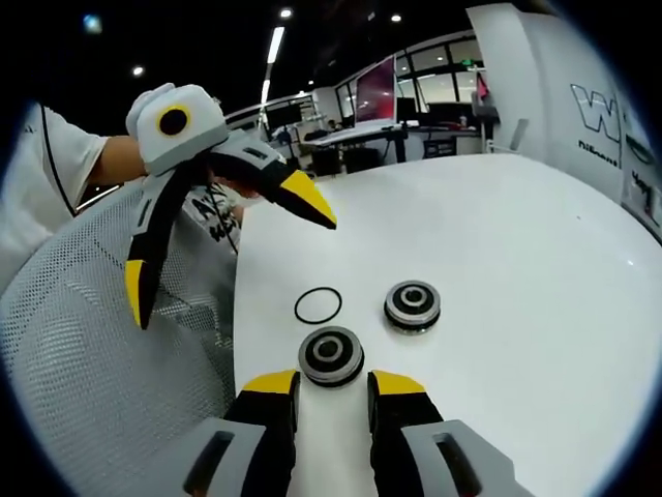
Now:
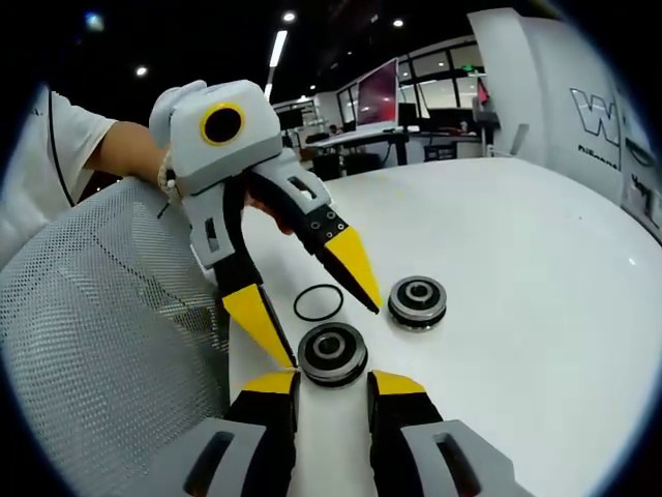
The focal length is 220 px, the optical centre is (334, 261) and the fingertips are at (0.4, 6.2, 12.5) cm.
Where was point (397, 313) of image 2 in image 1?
[393, 317]
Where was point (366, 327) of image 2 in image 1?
[363, 330]
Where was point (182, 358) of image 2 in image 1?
[187, 359]
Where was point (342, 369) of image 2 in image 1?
[340, 371]
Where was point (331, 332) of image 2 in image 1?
[330, 336]
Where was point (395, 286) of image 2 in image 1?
[391, 291]
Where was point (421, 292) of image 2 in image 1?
[416, 297]
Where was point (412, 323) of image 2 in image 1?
[407, 327]
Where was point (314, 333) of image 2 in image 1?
[314, 337]
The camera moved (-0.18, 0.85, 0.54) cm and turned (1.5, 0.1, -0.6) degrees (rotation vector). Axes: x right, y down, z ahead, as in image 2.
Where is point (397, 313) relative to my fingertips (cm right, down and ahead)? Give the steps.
Same point in image 1: (393, 317)
Lens distortion: small
Without the rotation = (393, 317) rotated by (-1.5, -0.1, 0.6) degrees = (392, 324)
Shift in y = 324 − 313 = 11 px
Pixels from centre = 324 − 261 = 63 px
Depth = (focal length × move down − pixels from centre × move ahead) ÷ shift = (220 × 0.85 − 63 × 0.54) ÷ 11 = (187 − 34.02) ÷ 11 = 152.98 ÷ 11 = 13.9 cm
Right of the camera ≈ 4.2 cm
Down from the camera ≈ 3.4 cm
Offset = (right, down, depth) − fingertips = (4.2, 3.4, 13.9) − (0.4, 6.2, 12.5) = (3.8, -2.8, 1.4) cm
Would the fingertips close on that exact spot? no
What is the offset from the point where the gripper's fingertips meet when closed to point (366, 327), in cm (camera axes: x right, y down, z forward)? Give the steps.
Same point in image 1: (363, 330)
Lens distortion: small
Without the rotation = (363, 330) rotated by (-1.5, -0.1, 0.6) degrees = (362, 337)
Shift in y = 337 − 327 = 10 px
Pixels from centre = 337 − 261 = 76 px
Depth = (focal length × move down − pixels from centre × move ahead) ÷ shift = (220 × 0.85 − 76 × 0.54) ÷ 10 = (187 − 41.04) ÷ 10 = 145.96 ÷ 10 = 14.6 cm
Right of the camera ≈ 2.2 cm
Down from the camera ≈ 4.6 cm
Offset = (right, down, depth) − fingertips = (2.2, 4.6, 14.6) − (0.4, 6.2, 12.5) = (1.8, -1.6, 2.1) cm
Would the fingertips close on that exact spot? no
